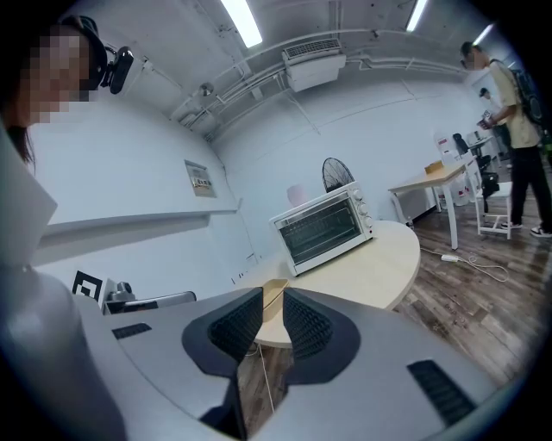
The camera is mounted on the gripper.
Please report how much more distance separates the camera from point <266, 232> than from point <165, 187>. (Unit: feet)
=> 3.8
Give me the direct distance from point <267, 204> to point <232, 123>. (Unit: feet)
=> 5.6
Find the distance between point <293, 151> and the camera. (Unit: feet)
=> 6.3
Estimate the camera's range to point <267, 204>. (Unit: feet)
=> 6.9
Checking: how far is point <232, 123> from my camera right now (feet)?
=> 6.7
